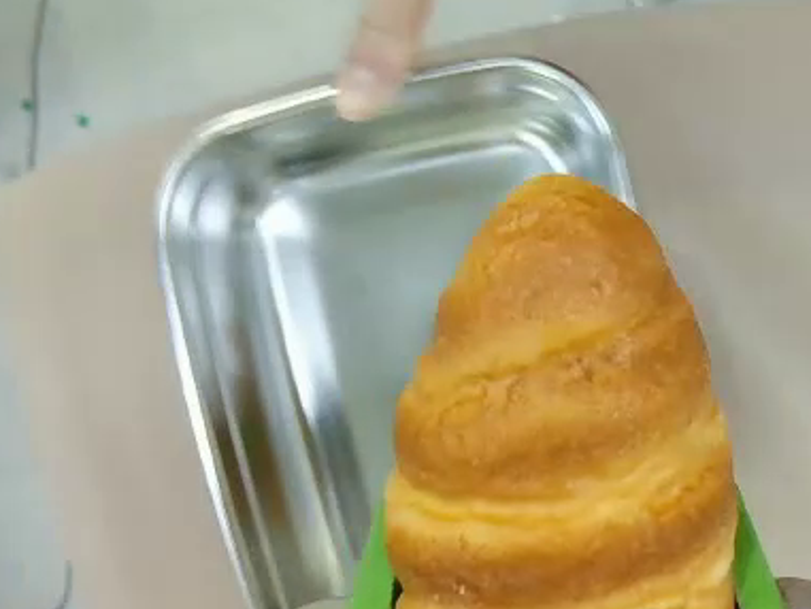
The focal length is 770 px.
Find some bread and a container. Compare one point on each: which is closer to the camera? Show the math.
Bread: at (560, 495), depth ≈ 9.9 cm
Container: at (305, 299), depth ≈ 24.9 cm
Compare the depths: 9.9 < 24.9
Closer: bread
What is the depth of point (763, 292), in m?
0.246
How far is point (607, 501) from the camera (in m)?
0.099
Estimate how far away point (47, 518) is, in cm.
119.8
